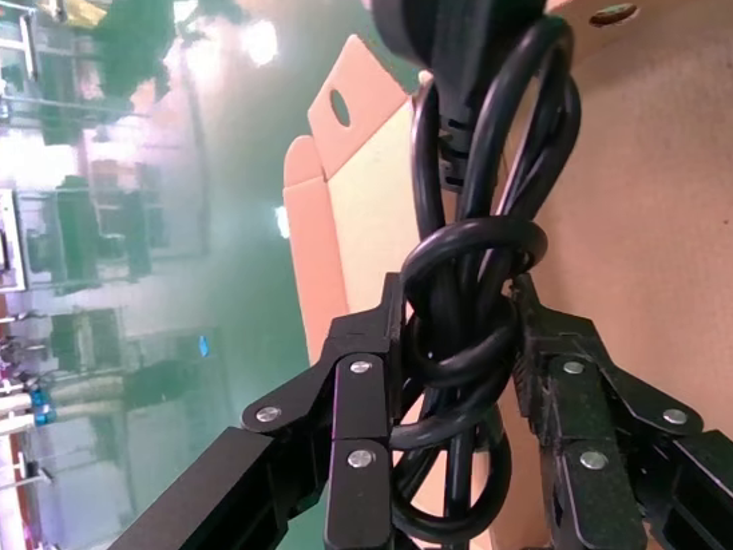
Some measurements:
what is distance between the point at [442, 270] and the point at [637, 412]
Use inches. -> 2.1
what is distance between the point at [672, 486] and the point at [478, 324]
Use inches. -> 2.2
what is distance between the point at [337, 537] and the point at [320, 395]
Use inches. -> 1.6
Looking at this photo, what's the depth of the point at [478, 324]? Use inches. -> 5.6
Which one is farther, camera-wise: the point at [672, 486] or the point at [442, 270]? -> point at [442, 270]
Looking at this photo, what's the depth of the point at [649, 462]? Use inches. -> 4.2
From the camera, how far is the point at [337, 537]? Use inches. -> 3.3
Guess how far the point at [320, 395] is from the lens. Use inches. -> 4.7
